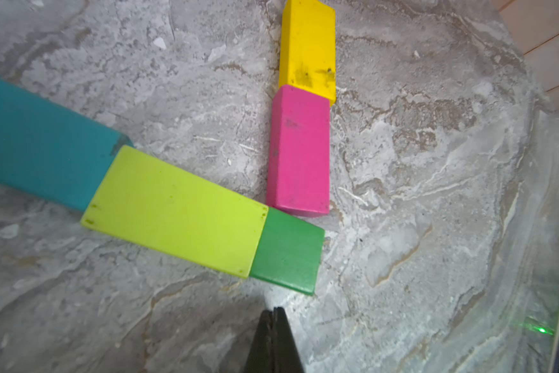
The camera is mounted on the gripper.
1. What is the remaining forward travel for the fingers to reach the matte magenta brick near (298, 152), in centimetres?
4 centimetres.
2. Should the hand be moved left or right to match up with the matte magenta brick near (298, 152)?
Right.
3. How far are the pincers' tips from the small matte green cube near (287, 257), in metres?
0.03 metres.
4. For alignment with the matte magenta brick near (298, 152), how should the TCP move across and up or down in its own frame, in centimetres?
1 centimetre to the right, 6 centimetres up.
